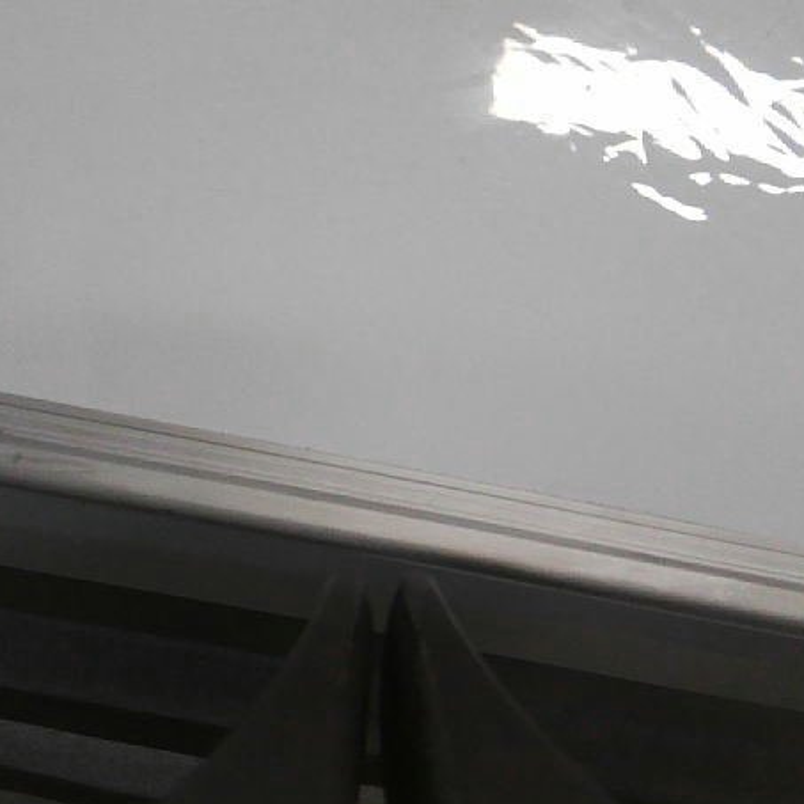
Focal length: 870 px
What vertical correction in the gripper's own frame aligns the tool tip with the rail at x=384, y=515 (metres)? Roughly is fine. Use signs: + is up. -0.02
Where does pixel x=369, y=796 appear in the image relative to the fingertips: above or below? below
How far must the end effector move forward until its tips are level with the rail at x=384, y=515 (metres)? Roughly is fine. 0.08
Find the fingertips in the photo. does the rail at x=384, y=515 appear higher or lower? higher
